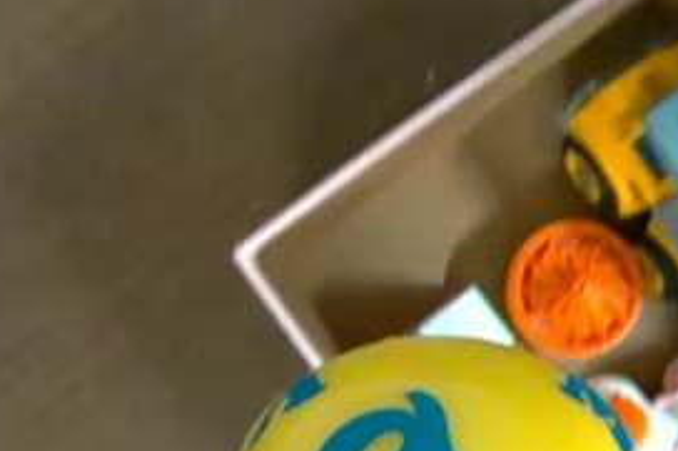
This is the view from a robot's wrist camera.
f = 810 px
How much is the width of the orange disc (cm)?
about 5.2 cm
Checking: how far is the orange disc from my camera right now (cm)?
about 30.3 cm
